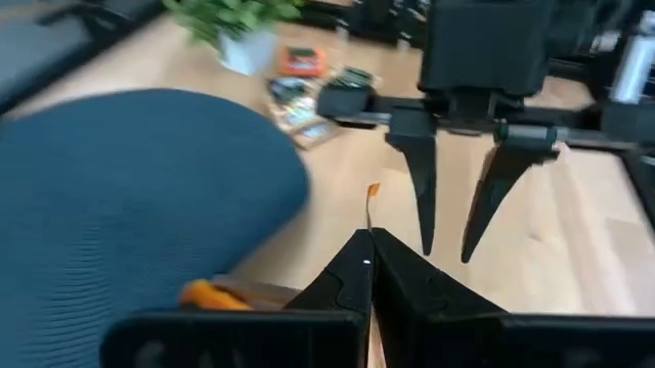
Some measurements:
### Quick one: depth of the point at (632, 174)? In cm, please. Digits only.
38.9

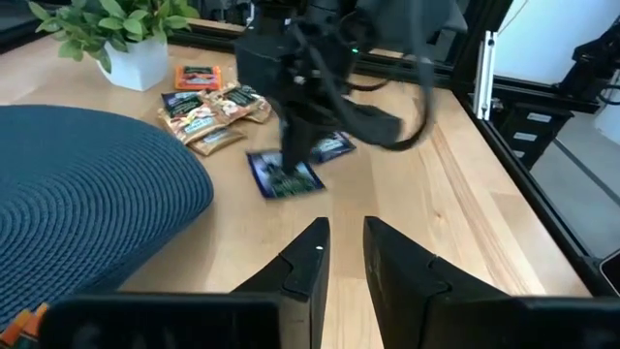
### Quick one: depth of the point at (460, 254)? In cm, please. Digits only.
29.0

